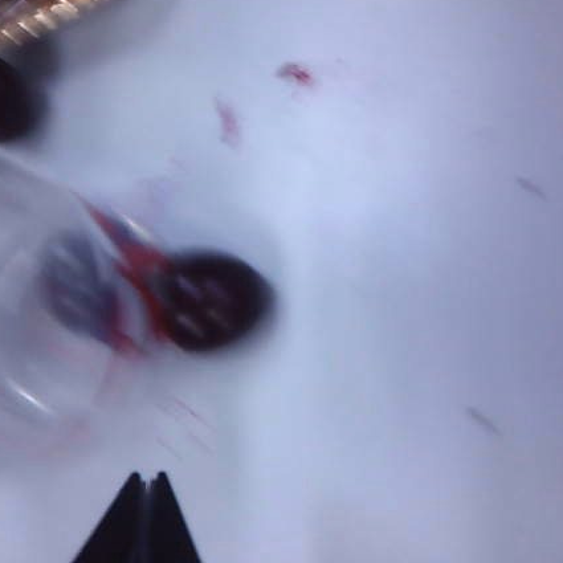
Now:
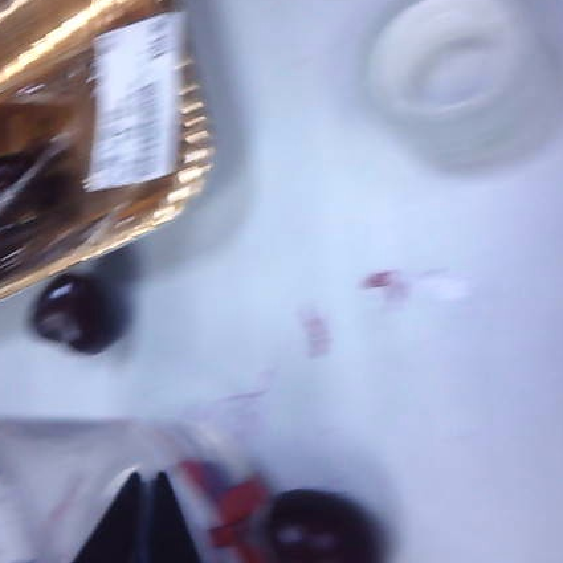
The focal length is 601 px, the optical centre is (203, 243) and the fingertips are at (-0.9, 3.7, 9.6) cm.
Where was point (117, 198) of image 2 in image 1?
out of view
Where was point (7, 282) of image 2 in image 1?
out of view
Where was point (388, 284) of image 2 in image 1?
[300, 76]
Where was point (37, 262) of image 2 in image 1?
out of view
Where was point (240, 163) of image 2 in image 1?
out of view
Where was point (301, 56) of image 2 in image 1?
out of view
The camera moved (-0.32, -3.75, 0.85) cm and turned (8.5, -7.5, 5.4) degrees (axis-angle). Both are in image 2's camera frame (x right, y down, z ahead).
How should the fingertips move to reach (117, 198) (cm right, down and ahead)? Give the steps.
In image 1: out of view, so can't triangulate
Estimated depth ≈ 20.2 cm
Right of the camera = (x - centre x) × depth / focal length = (117 - 203) × 20.2 / 601 = -2.9 cm
Down from the camera = (y - centre y) × depth / focal length = (198 - 243) × 20.2 / 601 = -1.5 cm
Offset = (right, down, depth) - fingertips = (-2.9, -1.5, 20.2) - (-0.9, 3.7, 9.6) = (-2.0, -5.2, 10.6) cm
Is that point where the fingertips would close? no
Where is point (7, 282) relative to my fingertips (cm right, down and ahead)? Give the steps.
In image 1: out of view, so can't triangulate
Estimated depth ≈ 22.0 cm
Right of the camera = (x - centre x) × depth / focal length = (7 - 203) × 22.0 / 601 = -7.2 cm
Down from the camera = (y - centre y) × depth / focal length = (282 - 243) × 22.0 / 601 = 1.4 cm
Offset = (right, down, depth) - fingertips = (-7.2, 1.4, 22.0) - (-0.9, 3.7, 9.6) = (-6.3, -2.3, 12.4) cm
Is that point where the fingertips would close? no
